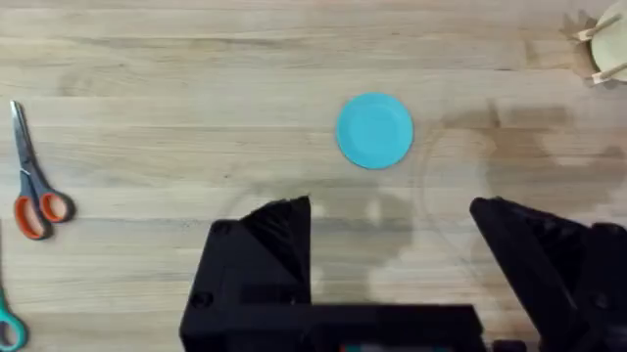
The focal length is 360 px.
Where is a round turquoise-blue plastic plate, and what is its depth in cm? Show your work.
Pixel: (375, 125)
Opposite edges: (336, 131), (412, 131)
Span in pixels = 412 − 336 = 76 px
Actual span ≈ 11.5 cm
Distance = focal length × actual span / span in pixels = 360 × 11.5 / 76 = 54.5 cm
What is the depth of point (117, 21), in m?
0.549
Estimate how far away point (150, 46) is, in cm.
54.7
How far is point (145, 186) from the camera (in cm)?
53.4
